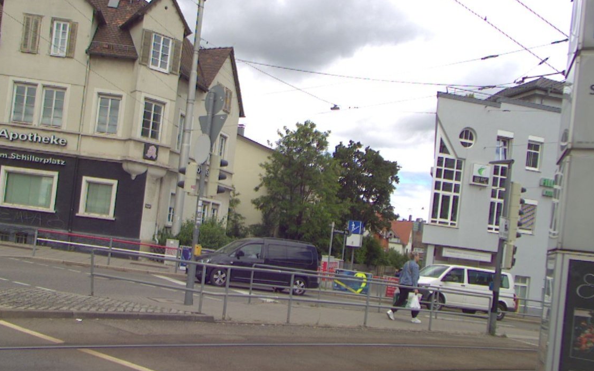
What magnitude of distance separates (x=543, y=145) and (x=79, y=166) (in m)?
24.1

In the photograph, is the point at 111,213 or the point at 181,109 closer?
the point at 111,213

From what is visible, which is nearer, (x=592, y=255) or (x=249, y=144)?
(x=592, y=255)

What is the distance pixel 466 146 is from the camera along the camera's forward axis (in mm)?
34139

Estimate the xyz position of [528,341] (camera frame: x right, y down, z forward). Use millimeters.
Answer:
(5322, 3515, 12735)

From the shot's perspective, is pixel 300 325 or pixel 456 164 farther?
pixel 456 164

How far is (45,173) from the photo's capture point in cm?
2300

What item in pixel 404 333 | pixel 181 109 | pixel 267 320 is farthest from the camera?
pixel 181 109

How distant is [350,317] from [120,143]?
52.3ft

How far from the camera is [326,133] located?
38.8 meters

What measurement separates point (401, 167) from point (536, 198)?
2382cm

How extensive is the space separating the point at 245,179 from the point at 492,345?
3218 centimetres

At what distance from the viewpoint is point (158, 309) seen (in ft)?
26.4

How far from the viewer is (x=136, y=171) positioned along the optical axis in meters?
23.7

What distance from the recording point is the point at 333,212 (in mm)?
38371

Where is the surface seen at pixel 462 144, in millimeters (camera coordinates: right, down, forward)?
(8371, -1948, 28564)

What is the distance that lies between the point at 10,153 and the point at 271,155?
21693mm

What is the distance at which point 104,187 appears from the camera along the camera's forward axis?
23840mm

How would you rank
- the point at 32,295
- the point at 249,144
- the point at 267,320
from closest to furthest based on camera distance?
the point at 32,295
the point at 267,320
the point at 249,144

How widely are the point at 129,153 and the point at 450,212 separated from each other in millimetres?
16450

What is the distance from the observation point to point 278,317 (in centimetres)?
1004

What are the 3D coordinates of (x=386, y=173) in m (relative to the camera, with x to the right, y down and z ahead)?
(8.48, -1.07, 52.62)

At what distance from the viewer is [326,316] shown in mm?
11355
